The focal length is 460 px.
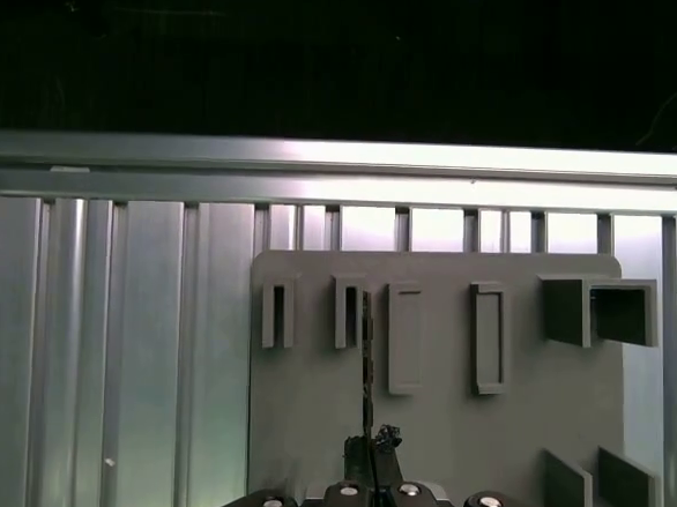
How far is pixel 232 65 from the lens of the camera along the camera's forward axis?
1.023 metres

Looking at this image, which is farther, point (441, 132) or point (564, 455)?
point (441, 132)

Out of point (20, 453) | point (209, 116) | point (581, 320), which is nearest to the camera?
point (581, 320)

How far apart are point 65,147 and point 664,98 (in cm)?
128.8

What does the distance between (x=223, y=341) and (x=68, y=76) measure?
1.020 m

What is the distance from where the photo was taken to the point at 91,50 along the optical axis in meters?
1.011

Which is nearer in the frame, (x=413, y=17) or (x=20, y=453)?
(x=20, y=453)

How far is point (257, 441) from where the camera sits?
0.243 meters

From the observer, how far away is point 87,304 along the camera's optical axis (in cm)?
24.8

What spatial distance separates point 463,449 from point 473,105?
948 millimetres

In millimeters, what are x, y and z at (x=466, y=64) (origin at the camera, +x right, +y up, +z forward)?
(294, 436, 1057)

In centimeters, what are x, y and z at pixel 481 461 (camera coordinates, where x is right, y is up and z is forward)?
(7.8, -11.4, 24.7)

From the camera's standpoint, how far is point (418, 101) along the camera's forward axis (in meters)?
1.042

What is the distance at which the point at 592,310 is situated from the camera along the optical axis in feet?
0.836

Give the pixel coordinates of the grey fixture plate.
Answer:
(455, 441)

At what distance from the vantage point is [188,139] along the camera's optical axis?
255 millimetres

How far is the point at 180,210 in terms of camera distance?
254 millimetres

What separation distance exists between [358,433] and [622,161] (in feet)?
0.710
